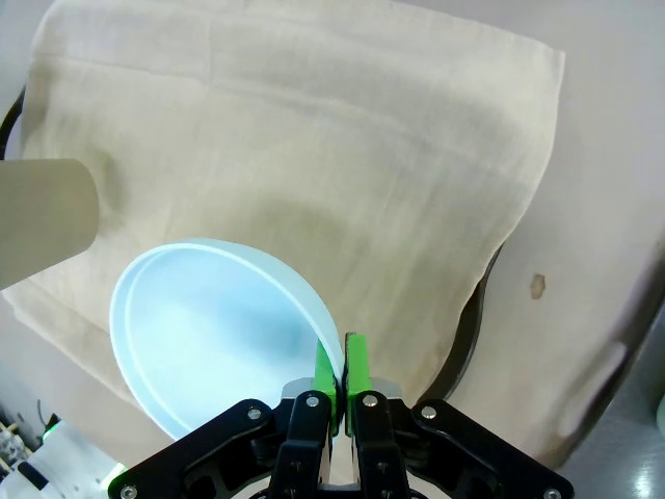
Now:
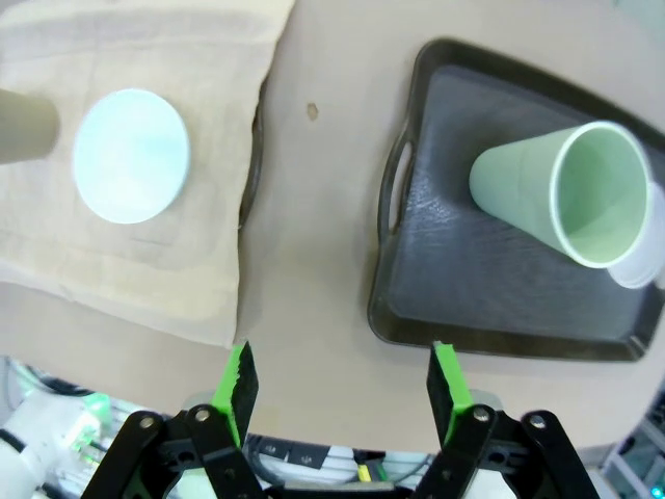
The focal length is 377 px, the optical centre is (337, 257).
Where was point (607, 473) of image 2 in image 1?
out of view
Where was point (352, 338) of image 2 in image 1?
out of view
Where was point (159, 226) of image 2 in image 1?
hidden
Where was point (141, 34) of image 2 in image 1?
[291, 80]
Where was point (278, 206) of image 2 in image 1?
[451, 396]
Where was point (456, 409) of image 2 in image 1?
on the gripper
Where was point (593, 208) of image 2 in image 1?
out of view
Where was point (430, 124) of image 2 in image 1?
[654, 330]
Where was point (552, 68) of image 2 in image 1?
out of view
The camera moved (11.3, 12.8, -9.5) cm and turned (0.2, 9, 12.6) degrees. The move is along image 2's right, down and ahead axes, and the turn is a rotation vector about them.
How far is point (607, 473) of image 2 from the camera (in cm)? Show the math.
Same point in image 1: out of view, so can't triangulate
Depth by eye ≈ 156.6 cm
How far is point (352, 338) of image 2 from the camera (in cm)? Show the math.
Same point in image 1: out of view, so can't triangulate
Depth by eye ≈ 37.8 cm
